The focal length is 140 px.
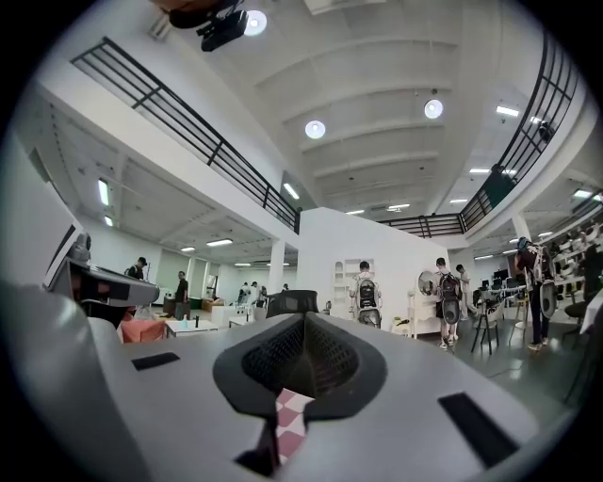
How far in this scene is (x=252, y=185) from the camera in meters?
3.06

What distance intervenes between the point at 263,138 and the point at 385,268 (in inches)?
193.48

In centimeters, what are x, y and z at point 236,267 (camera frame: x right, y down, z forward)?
(-356.4, 131.1, 687.1)

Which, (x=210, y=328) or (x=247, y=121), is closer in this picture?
(x=210, y=328)

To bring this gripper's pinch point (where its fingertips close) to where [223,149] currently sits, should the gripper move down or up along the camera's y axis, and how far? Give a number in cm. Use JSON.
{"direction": "up", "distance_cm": 193.4}

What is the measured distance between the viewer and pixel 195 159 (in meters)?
1.66

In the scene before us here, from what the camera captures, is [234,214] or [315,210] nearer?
[234,214]

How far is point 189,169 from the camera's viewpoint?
1607 millimetres

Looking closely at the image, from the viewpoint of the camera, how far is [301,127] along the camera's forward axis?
13.985 feet

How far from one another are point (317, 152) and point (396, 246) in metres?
4.60

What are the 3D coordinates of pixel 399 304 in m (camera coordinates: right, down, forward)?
(2.197, 1.445, 2.811)

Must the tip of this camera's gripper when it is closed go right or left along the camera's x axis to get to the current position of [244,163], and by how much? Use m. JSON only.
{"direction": "left", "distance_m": 1.373}

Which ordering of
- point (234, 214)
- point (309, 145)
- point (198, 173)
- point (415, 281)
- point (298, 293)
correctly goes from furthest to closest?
point (309, 145) → point (415, 281) → point (234, 214) → point (198, 173) → point (298, 293)

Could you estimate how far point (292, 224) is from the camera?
4.77 m

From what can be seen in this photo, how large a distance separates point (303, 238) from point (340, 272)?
5.243ft

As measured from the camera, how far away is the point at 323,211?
4.45 m

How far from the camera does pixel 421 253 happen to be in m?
3.00

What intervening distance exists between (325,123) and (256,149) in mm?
2643

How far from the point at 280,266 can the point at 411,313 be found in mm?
3280

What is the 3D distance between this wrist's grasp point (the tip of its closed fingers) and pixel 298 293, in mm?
883

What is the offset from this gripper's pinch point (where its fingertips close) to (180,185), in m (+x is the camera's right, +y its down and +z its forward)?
(-1.845, -0.893, 1.530)

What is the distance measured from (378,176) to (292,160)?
13.251 ft

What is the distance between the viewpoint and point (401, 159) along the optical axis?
485.9 cm

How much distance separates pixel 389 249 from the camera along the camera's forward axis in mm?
3308

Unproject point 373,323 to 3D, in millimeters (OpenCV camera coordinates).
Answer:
(1059, 1259, 1923)

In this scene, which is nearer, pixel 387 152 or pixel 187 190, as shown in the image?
pixel 187 190

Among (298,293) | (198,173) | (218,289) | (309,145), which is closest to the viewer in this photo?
(298,293)
